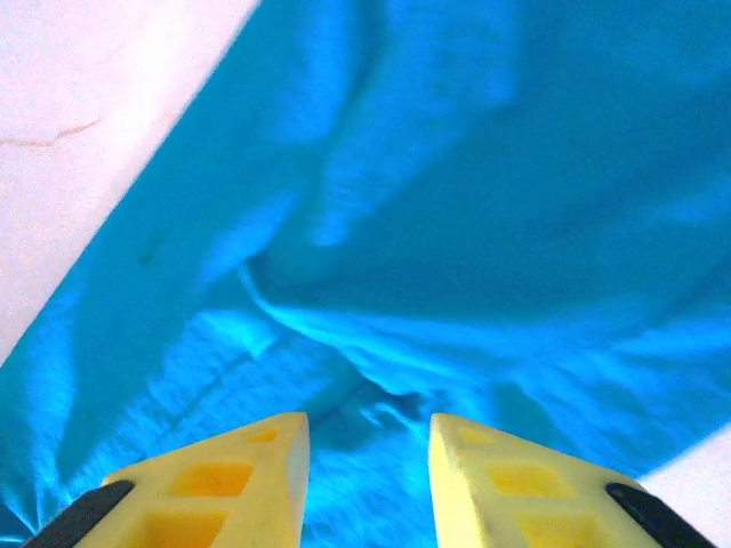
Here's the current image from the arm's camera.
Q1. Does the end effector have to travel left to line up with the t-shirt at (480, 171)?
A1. nope

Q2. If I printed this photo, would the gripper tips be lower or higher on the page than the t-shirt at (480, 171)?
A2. lower

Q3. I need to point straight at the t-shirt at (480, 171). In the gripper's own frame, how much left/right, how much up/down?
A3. 42 mm right / 31 mm up

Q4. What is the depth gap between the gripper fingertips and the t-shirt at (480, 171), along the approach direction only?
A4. 99 mm

